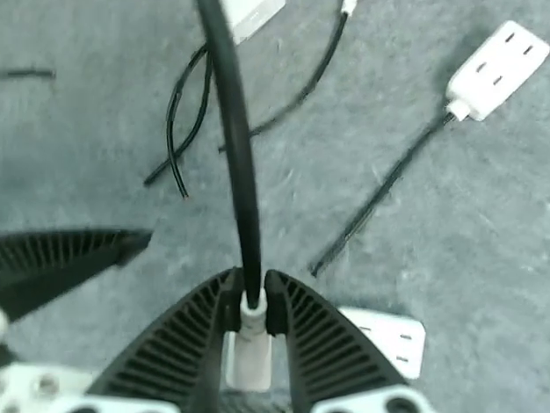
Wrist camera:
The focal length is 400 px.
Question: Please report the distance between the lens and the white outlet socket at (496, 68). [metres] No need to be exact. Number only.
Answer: 0.21

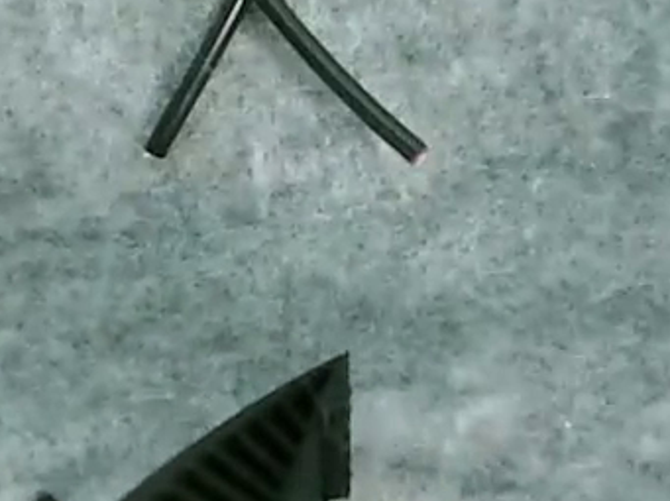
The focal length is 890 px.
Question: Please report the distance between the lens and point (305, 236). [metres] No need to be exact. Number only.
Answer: 0.13

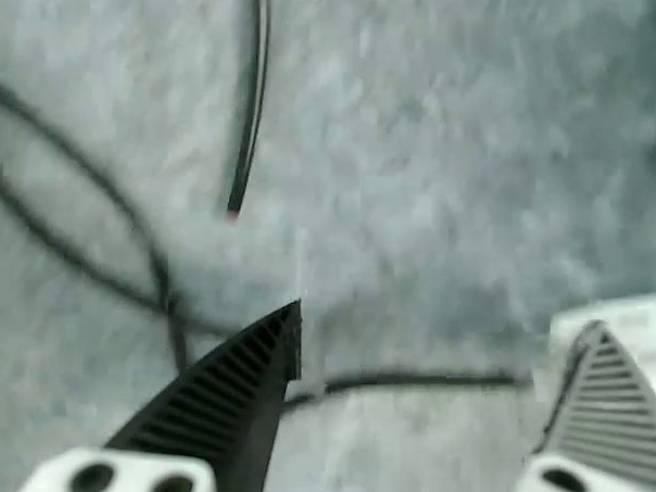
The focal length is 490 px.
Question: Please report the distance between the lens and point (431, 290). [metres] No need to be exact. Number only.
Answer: 0.13

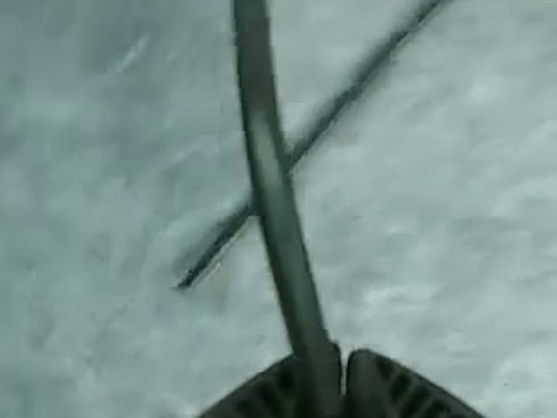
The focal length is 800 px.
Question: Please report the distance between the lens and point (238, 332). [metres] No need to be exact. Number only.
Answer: 0.24

